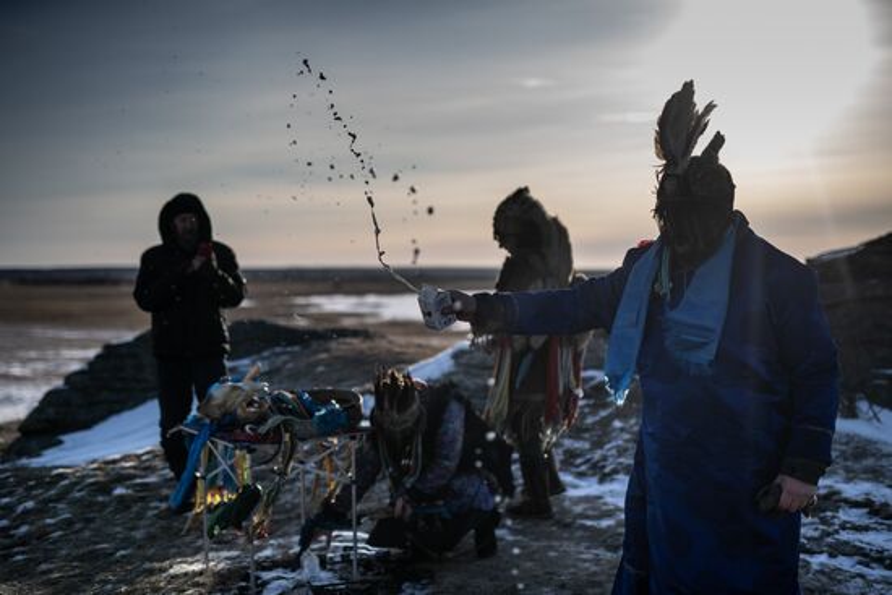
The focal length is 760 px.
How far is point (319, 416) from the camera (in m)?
4.312
